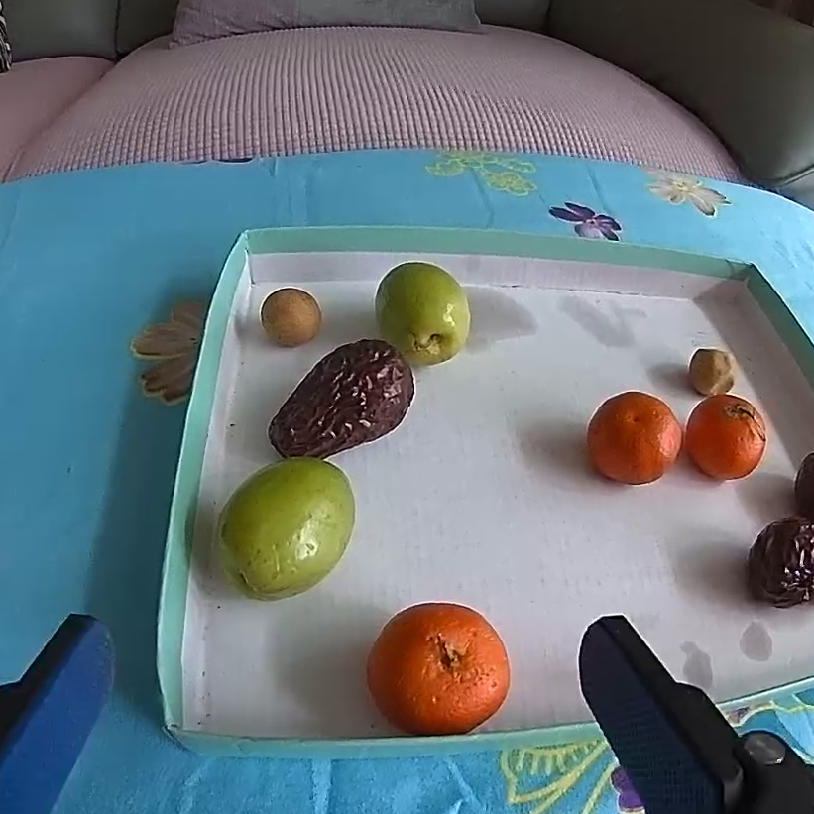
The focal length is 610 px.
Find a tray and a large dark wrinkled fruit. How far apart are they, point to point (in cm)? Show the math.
Tray: pixel (480, 504), depth ≈ 21.7 cm
Large dark wrinkled fruit: pixel (353, 396), depth ≈ 21.2 cm
Gap across the image ≈ 6.0 cm
Depth gap = 21.7 − 21.2 = 0.5 cm
Total distance = √(gap across the image² + depth gap²) = √(6.0² + 0.5²) = 6.0 cm
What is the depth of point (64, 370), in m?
0.264
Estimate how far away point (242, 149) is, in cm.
45.1
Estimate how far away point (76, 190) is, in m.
0.374
